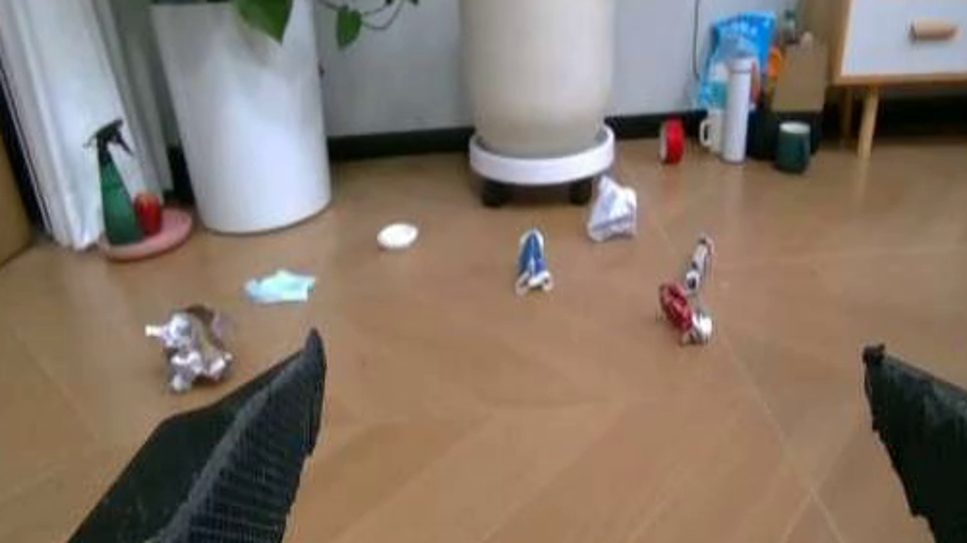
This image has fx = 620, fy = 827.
Estimate the camera's range to the white pot @ (246, 91). I need it in centimeters. Tell me briefly. Close to 148 centimeters.
Width of the white pot @ (246, 91) please. I need it in centimeters. Answer in a sentence. It's about 34 centimeters across.
